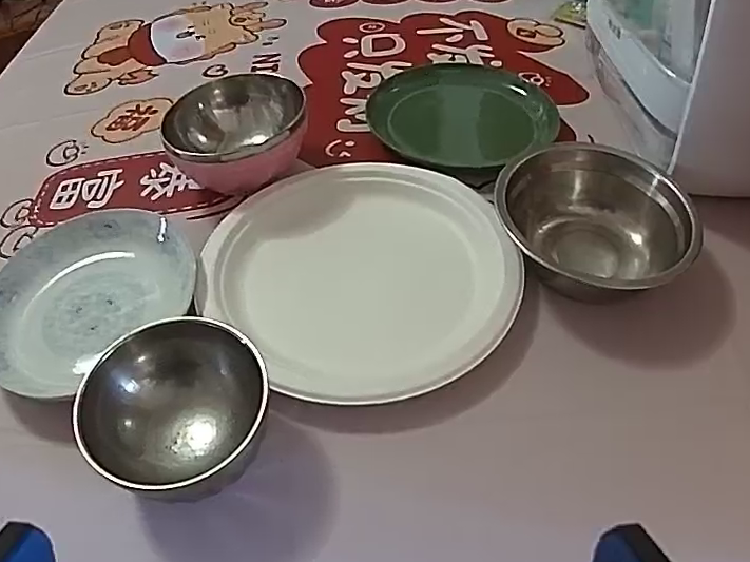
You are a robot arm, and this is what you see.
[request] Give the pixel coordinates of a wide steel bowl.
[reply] x=598, y=221
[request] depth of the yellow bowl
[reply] Not in the image.
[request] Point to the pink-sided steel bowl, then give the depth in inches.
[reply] x=234, y=129, 21 in
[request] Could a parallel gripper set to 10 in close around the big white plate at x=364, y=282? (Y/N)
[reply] Y.
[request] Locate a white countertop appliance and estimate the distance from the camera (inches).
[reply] x=728, y=5, 13 in
